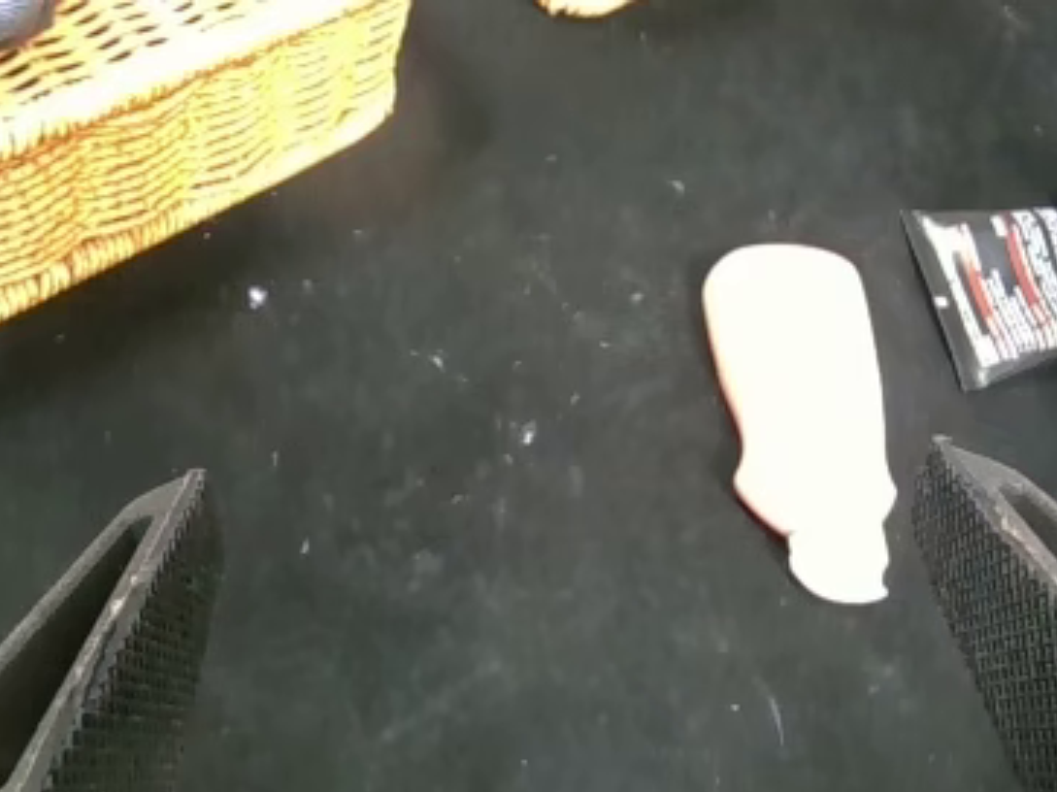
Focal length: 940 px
Should the dark printed tube be moved right or left so that it lands in the horizontal middle of the photo? left
I need the dark printed tube at the white bottle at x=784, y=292. Do I move it left or right in the picture? left
